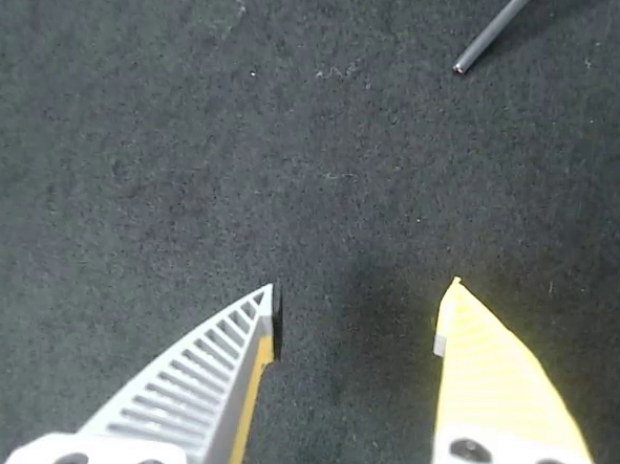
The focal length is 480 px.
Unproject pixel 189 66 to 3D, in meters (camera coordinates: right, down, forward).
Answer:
(-0.042, -0.058, 0.165)

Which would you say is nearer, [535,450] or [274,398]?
[535,450]

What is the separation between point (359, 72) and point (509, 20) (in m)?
0.050

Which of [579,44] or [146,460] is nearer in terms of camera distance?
[146,460]

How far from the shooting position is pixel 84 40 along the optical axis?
0.168 metres

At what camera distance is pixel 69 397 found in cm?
16.1

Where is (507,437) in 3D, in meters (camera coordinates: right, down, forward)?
(0.031, 0.032, 0.077)

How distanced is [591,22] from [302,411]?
15.9 centimetres

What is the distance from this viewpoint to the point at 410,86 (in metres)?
0.160

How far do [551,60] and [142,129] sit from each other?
0.458 feet

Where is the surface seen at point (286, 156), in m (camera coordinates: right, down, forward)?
(-0.008, -0.026, 0.161)

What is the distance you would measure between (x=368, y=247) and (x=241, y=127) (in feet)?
0.196

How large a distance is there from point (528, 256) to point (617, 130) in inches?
1.97

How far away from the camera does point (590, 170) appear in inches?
6.14

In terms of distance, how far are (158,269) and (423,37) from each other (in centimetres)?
11.9

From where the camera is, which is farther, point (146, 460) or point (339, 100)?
point (339, 100)

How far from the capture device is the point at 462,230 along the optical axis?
15.7cm

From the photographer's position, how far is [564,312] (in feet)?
0.505

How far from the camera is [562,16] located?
0.159 m

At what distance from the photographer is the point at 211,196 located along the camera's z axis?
0.532 ft

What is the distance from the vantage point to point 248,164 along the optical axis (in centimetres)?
16.2
